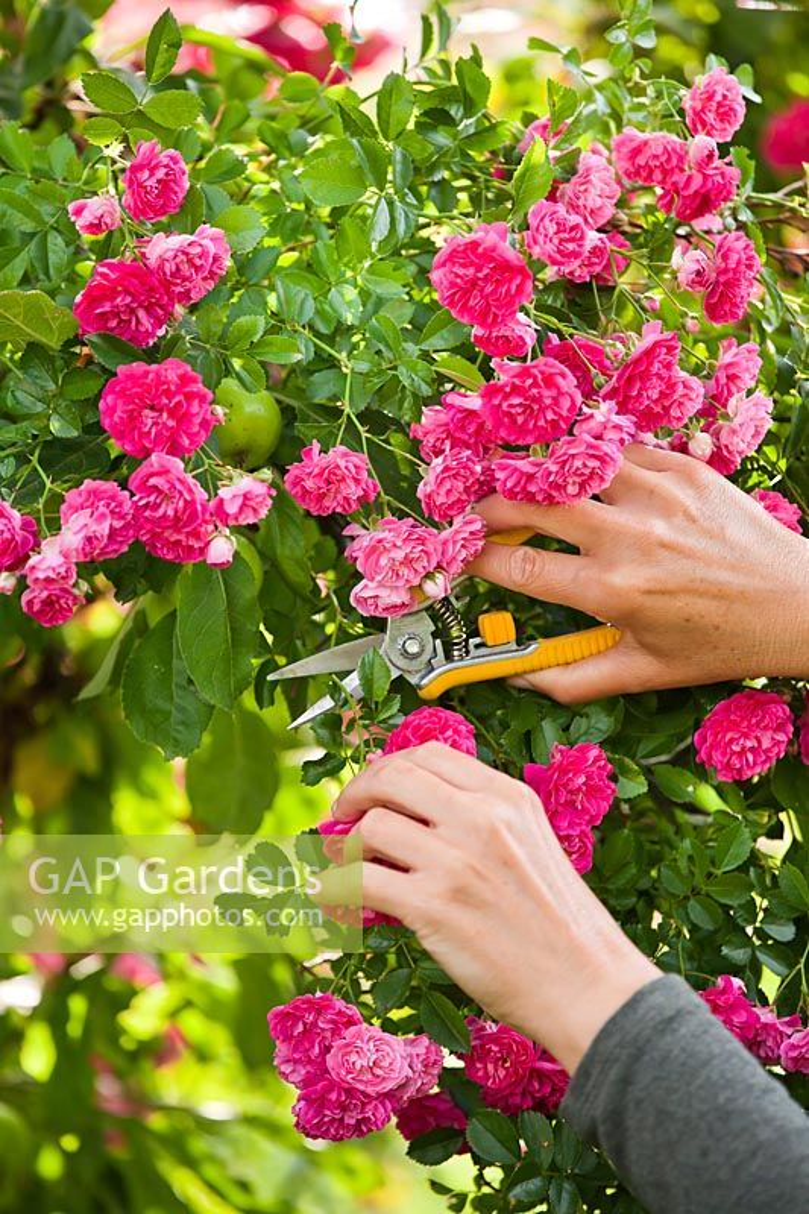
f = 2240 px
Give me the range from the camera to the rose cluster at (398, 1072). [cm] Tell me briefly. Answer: The distance between the lens and the rose cluster at (398, 1072) is 98.8cm.
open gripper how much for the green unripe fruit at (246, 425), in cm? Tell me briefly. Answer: The real width of the green unripe fruit at (246, 425) is roughly 4.2cm.
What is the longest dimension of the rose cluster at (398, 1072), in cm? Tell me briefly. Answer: Physically, the rose cluster at (398, 1072) is about 13.0cm in length.
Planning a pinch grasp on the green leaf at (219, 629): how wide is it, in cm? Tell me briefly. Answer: The estimated width of the green leaf at (219, 629) is 3.7cm.
